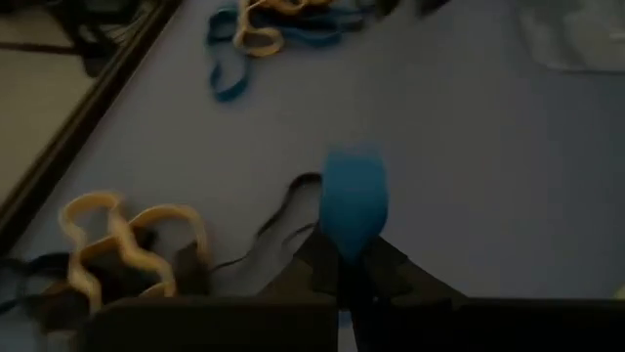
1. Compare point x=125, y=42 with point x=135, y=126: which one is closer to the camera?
point x=135, y=126
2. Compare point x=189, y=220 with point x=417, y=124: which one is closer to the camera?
point x=189, y=220
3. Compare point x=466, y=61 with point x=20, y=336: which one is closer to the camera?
point x=20, y=336
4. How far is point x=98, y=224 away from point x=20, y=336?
roughly 95mm
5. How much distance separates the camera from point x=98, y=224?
roughly 286mm
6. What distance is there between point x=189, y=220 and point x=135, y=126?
roughly 149mm
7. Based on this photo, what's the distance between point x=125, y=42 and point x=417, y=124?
roughly 375mm
